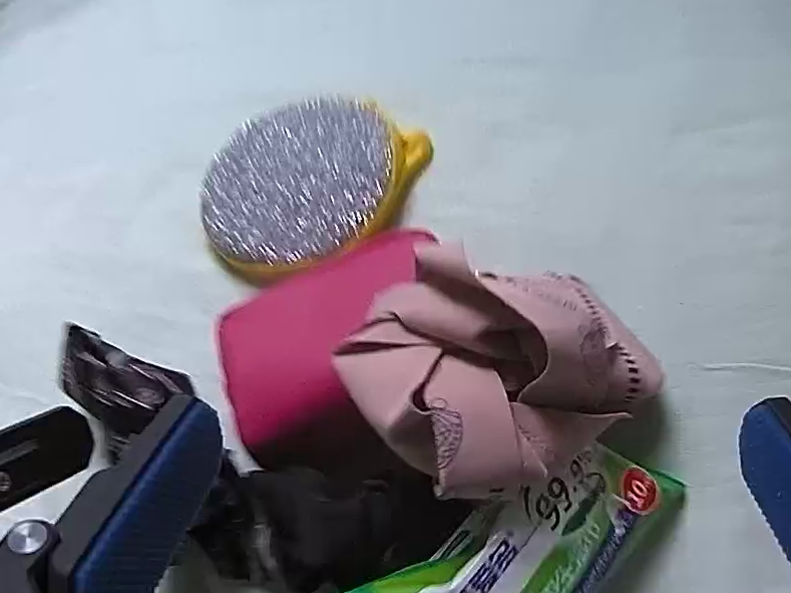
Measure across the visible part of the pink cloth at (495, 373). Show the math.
Real span: about 7.4 cm
Edge pixels: (405, 283), (574, 453)
Span in pixels = sqrt((574 - 405)^2 + (453 - 283)^2) = 240 px
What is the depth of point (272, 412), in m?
0.199
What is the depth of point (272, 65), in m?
0.358
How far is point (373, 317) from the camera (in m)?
0.193
